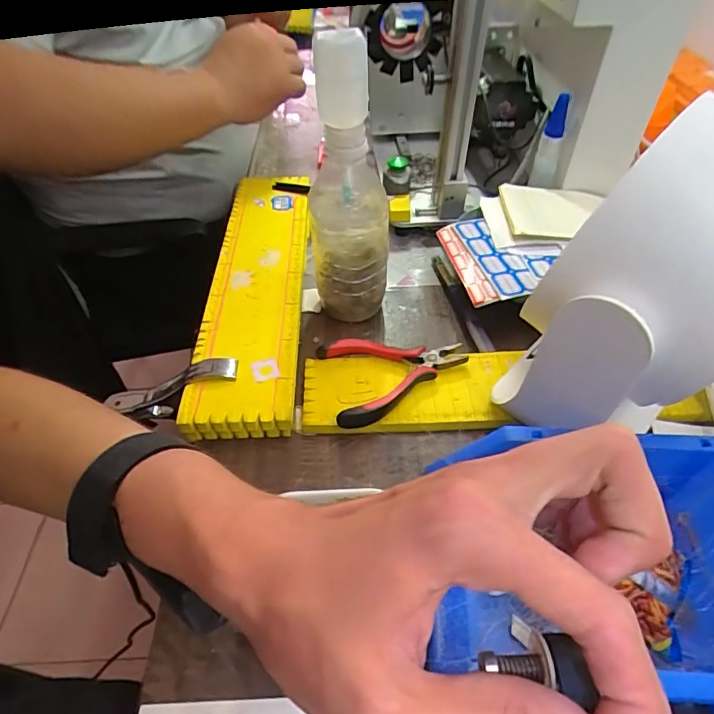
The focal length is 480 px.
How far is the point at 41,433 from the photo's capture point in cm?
23.6

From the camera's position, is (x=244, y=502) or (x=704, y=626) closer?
(x=244, y=502)

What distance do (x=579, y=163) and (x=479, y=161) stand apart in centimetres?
17.0

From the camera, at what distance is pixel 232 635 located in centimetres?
26.8

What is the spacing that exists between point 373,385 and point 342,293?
8.7 cm

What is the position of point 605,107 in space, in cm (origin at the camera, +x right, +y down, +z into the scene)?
(21.8, -21.9, 42.5)

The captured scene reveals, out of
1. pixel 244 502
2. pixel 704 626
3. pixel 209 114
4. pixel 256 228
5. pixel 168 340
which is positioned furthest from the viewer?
pixel 168 340

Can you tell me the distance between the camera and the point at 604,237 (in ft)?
0.764

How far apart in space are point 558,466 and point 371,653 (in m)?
0.072

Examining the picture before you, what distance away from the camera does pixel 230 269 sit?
455 mm

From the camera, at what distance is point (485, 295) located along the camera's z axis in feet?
1.300

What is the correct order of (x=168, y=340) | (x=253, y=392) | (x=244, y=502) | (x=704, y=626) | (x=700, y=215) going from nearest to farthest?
(x=244, y=502) < (x=700, y=215) < (x=704, y=626) < (x=253, y=392) < (x=168, y=340)

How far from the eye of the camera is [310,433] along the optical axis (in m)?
0.355

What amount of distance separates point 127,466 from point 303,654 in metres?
0.117

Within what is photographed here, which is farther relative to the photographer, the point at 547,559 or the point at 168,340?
the point at 168,340

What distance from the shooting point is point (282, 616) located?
0.142 meters

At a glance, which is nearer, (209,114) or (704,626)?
(704,626)

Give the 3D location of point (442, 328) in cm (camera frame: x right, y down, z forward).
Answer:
(7.7, -2.6, 43.3)

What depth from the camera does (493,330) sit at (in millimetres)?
420

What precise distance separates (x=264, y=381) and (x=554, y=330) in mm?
207

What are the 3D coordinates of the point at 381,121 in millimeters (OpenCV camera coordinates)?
(30, -290, 598)

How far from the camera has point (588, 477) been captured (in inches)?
5.39

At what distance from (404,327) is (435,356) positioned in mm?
63
